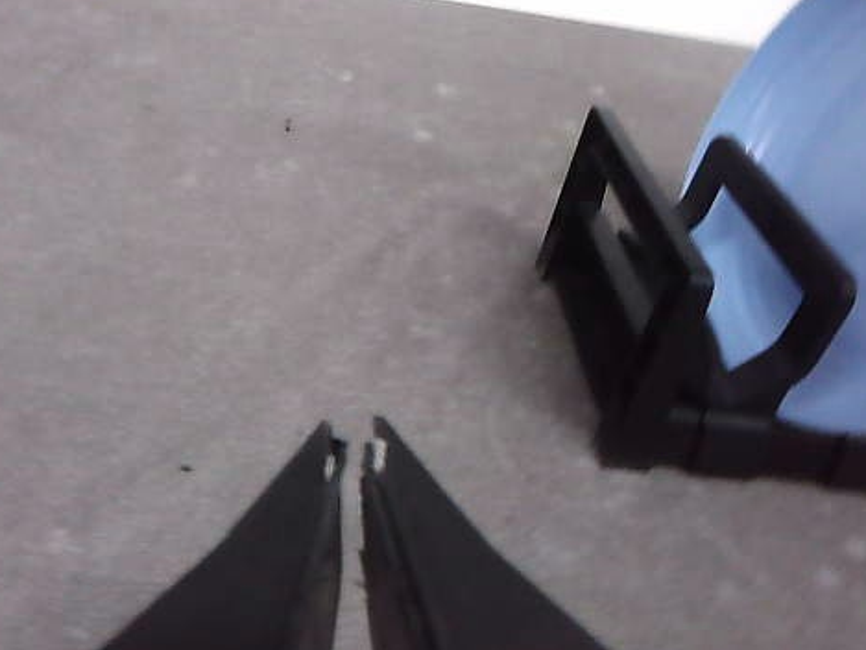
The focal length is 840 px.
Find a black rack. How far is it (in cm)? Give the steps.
Pixel: (634, 287)
Endpoints: (719, 473), (747, 153)
Apparent size = √((747 − 719)² + (473 − 153)²) = 321 px
Actual size ≈ 12.0 cm
Distance = focal length × actual size / apparent size = 840 × 12.0 / 321 = 31.4 cm
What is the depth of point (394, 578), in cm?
8.7
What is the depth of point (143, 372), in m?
0.293
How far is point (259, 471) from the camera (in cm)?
26.3
